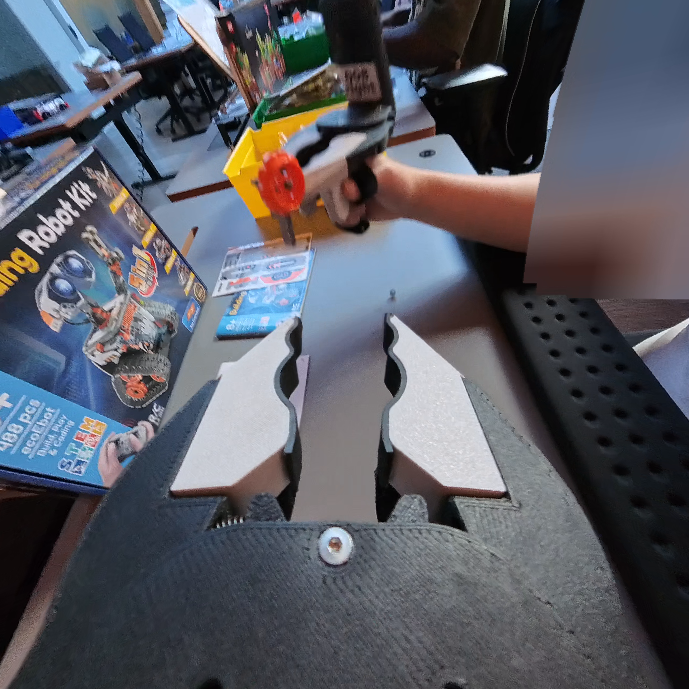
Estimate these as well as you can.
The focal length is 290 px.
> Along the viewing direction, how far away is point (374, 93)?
277 millimetres
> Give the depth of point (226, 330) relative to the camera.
420 millimetres
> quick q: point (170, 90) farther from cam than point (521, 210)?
yes
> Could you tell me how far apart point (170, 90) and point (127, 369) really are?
4769 millimetres
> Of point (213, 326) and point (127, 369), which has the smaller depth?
point (127, 369)
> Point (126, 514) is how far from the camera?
59 millimetres
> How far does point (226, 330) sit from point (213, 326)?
38 millimetres
